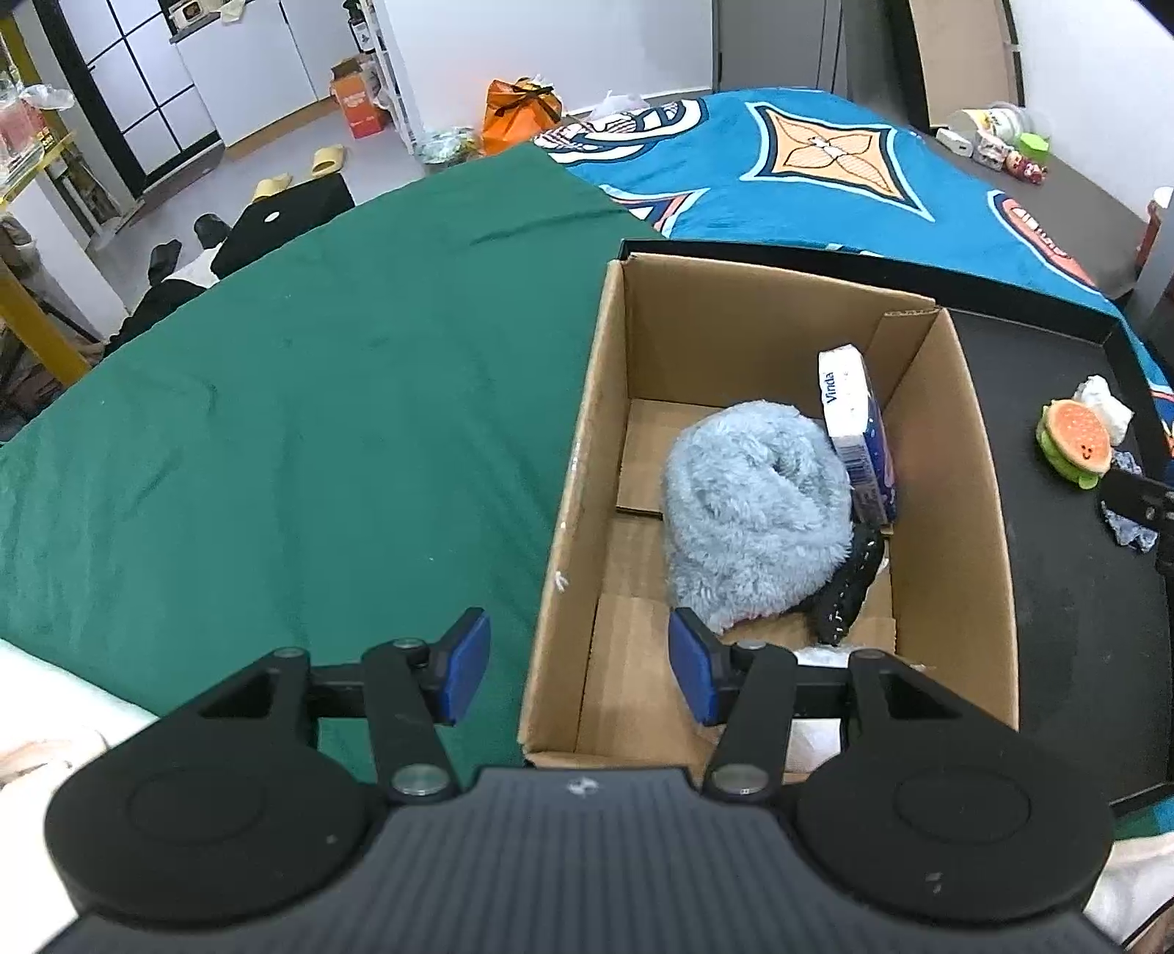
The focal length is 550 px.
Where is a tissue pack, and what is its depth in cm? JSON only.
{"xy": [855, 434], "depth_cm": 19.8}
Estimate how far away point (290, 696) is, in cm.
7.5
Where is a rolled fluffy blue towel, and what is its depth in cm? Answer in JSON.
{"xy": [756, 514], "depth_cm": 19.1}
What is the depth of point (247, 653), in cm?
27.4
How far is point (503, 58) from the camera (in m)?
1.097
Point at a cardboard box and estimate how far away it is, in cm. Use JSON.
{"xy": [984, 544], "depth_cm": 16.3}
